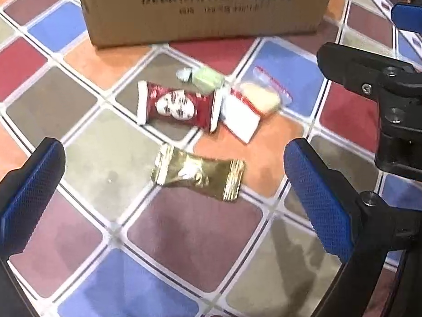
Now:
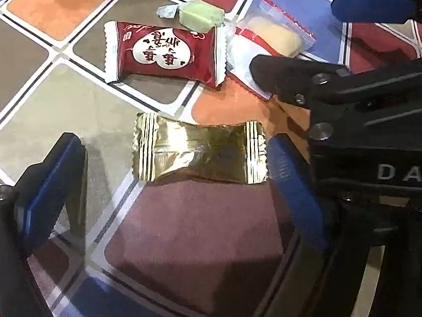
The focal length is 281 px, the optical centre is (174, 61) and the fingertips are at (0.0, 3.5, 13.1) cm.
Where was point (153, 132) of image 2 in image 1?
[167, 158]
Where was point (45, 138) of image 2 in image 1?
[94, 160]
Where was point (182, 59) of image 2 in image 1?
[189, 114]
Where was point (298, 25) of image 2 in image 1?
[280, 87]
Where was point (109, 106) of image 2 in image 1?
[139, 140]
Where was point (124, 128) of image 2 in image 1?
[148, 156]
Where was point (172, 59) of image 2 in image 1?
[182, 113]
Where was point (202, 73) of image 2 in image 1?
[201, 123]
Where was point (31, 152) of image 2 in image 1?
[83, 169]
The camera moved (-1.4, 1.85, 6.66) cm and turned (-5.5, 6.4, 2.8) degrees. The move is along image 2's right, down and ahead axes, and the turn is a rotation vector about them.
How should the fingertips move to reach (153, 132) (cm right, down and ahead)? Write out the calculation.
Same point in image 1: (167, 158)
Lens distortion: small
With the camera's turn undone = (167, 158) rotated by (5.5, -6.4, -2.8) degrees = (140, 130)
Parallax in x = 140 − 153 = -13 px
Pixels from centre = 140 − 174 = -34 px
Depth = (focal length × move right − pixels from centre × move ahead) / parallax = (281 × (-1.4) − (-34) × 6.66) / (-13) = (-393.4 − (-226.44)) / (-13) = -166.96 / (-13) = 12.8 cm
Right of the camera = (x − centre x) × depth / focal length = (153 − 174) × 12.8 / 281 = -1.0 cm
Down from the camera = (y − centre y) × depth / focal length = (132 − 61) × 12.8 / 281 = 3.2 cm
From the fingertips = (right, down, depth) − fingertips = (-1.0, 3.2, 12.8) − (0.0, 3.5, 13.1) = (-1.0, -0.3, -0.3) cm
Between the fingers? yes
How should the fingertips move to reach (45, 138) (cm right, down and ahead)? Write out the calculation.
Same point in image 1: (94, 160)
Lens distortion: too large to triangulate
Estimated depth ≈ 12.1 cm
Right of the camera ≈ -6.2 cm
Down from the camera ≈ 3.7 cm
From the fingertips = (right, down, depth) − fingertips = (-6.2, 3.7, 12.1) − (0.0, 3.5, 13.1) = (-6.2, 0.2, -1.0) cm
Between the fingers? no
